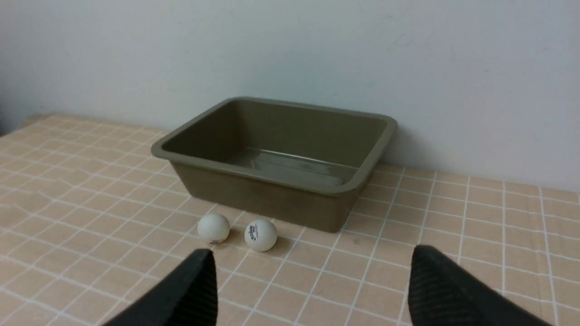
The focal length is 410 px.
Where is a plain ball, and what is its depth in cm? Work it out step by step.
Position in the image: (260, 236)
Edge pixels: (244, 235), (277, 235)
Size in pixels = 277 - 244 = 33 px
Real size: about 3.9 cm
Distance from the camera = focal length * real size / size in pixels = 410 * 3.9 / 33 = 48.5 cm
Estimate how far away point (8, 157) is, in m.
0.785
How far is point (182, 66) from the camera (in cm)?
75.0
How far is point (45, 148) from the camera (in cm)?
81.3
